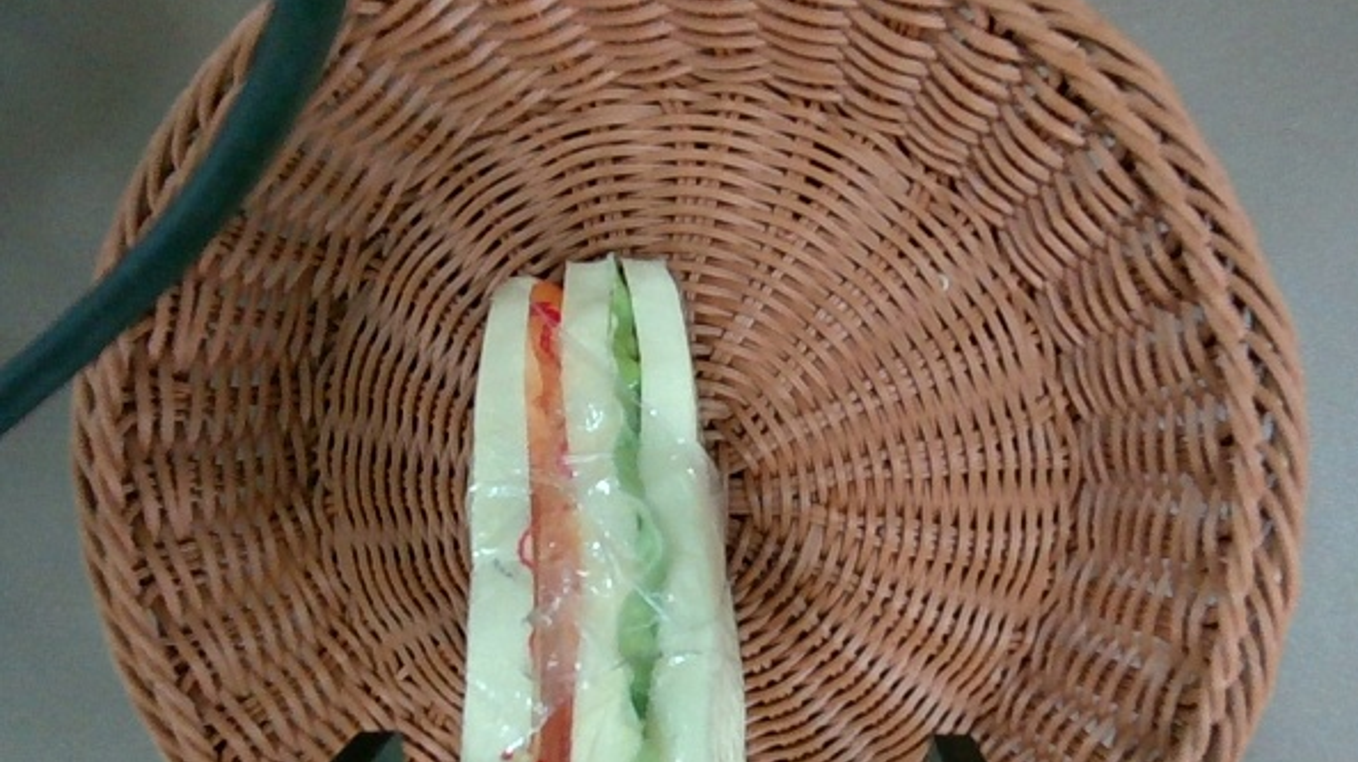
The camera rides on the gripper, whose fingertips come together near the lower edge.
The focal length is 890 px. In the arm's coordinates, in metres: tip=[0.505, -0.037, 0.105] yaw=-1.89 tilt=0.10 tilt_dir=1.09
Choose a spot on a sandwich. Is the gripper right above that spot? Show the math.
Sandwich: pixel (601, 612)
Going straight down, the gripper lands at: (673, 746)
Offset right in the picture ≈ -0.013 m
Offset up in the picture ≈ 0.024 m
Picture right, in the arm's axes = (cos(yaw), sin(yaw)) = (cos(-1.89), sin(-1.89)) = (-0.314, -0.949)
Picture up, in the arm's axes = (-sin(yaw), cos(yaw)) = (0.949, -0.314)
Move = offset right · picture right + offset up · picture up = -0.013 · (-0.314, -0.949) + 0.024 · (0.949, -0.314) = (0.027, 0.005) m
Goal = tip + move = (0.505, -0.037) + (0.027, 0.005) = (0.532, -0.032) m
Length of the move = √(0.027² + 0.005²) = 0.027 m
Lined up (within 0.02 m)? 0.027 ≥ 0.02, so no
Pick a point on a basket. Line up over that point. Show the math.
Basket: pixel (985, 362)
Going straight down, the gripper lands at: (673, 746)
Offset right in the picture ≈ 0.071 m
Offset up in the picture ≈ 0.066 m
Picture right, in the arm's axes = (cos(yaw), sin(yaw)) = (cos(-1.89), sin(-1.89)) = (-0.314, -0.949)
Picture up, in the arm's axes = (-sin(yaw), cos(yaw)) = (0.949, -0.314)
Move = offset right · picture right + offset up · picture up = 0.071 · (-0.314, -0.949) + 0.066 · (0.949, -0.314) = (0.040, -0.088) m
Goal = tip + move = (0.505, -0.037) + (0.040, -0.088) = (0.545, -0.125) m
Length of the move = √(0.040² + (-0.088)²) = 0.097 m
Lined up before the move (within 0.02 m)? 0.097 ≥ 0.02, so no
